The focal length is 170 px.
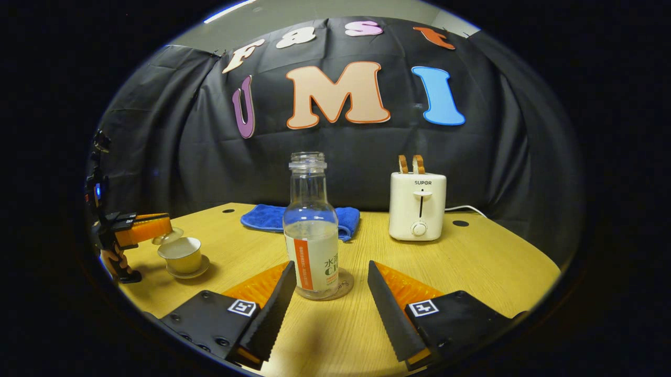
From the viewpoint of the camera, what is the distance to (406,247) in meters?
0.314

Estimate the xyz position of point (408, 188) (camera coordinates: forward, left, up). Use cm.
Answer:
(31.6, -14.5, 1.2)

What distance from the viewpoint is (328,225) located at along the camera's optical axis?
16.1 centimetres

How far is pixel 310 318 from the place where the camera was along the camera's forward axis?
0.139 meters

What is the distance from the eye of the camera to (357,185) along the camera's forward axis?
1.932 feet

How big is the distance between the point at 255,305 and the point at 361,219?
489 mm

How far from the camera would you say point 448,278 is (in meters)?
0.182

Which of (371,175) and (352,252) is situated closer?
(352,252)

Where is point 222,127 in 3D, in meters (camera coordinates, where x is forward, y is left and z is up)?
(0.689, 0.625, 0.415)

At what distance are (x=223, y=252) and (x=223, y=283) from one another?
0.124 meters

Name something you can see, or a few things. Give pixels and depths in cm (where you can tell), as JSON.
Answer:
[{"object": "bottle", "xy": [311, 230], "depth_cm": 15.4}, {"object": "cup", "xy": [181, 254]}]

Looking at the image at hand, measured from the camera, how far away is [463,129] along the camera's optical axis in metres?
0.409

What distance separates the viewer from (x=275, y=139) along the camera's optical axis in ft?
2.058

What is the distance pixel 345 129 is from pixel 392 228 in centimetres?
40.6

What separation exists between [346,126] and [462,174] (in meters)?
0.452

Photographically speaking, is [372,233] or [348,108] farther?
[348,108]

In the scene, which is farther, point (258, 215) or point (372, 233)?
point (258, 215)

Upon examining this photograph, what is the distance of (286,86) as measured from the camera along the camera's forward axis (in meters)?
0.553
